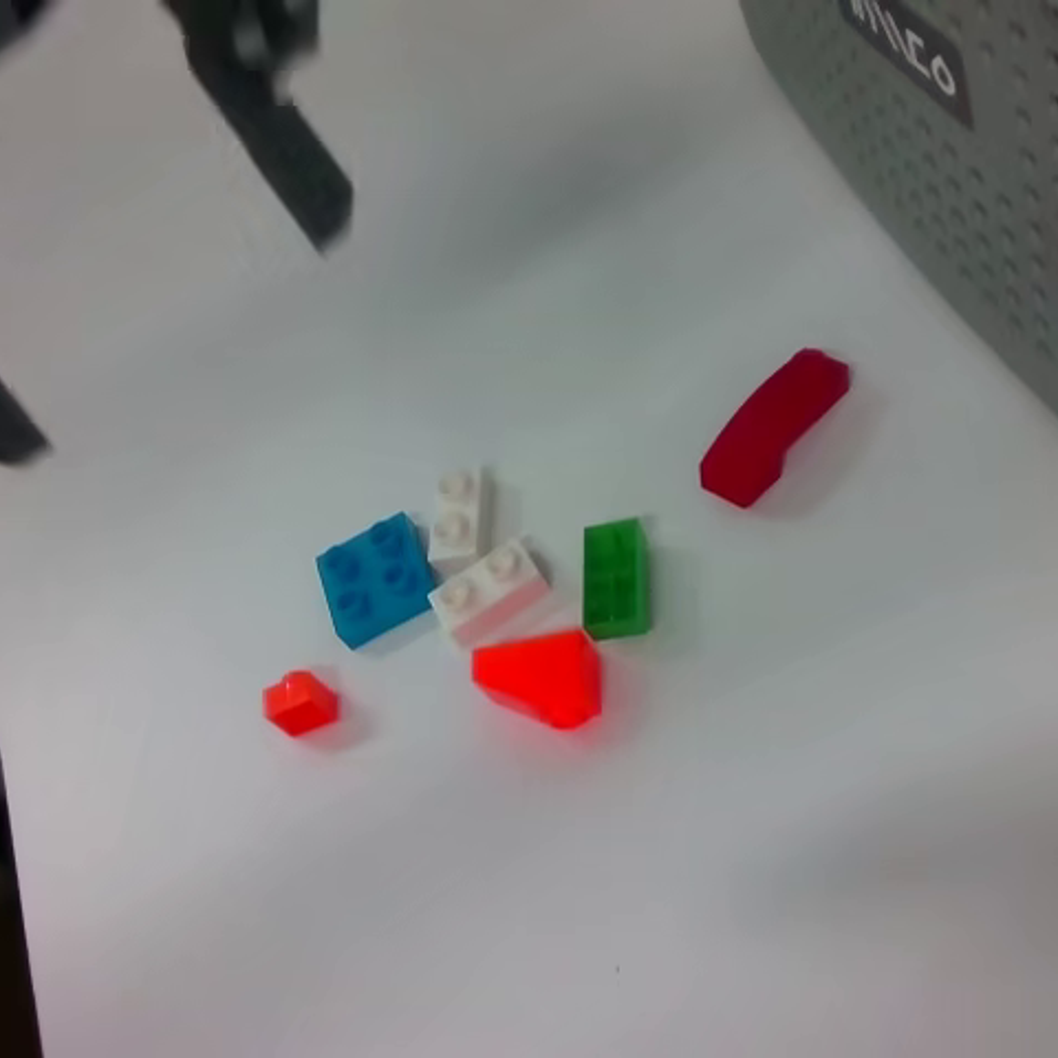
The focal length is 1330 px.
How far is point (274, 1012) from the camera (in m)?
0.348
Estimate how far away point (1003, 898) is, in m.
0.292
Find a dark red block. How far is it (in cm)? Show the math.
Position in the image: (776, 424)
Edge pixels: (717, 496), (827, 356)
Span in pixels = √((827 − 717)² + (496 − 356)²) = 178 px
True span ≈ 5.0 cm
Distance = focal length × true span / span in pixels = 1330 × 5.0 / 178 = 37.4 cm
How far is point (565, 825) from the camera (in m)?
0.341
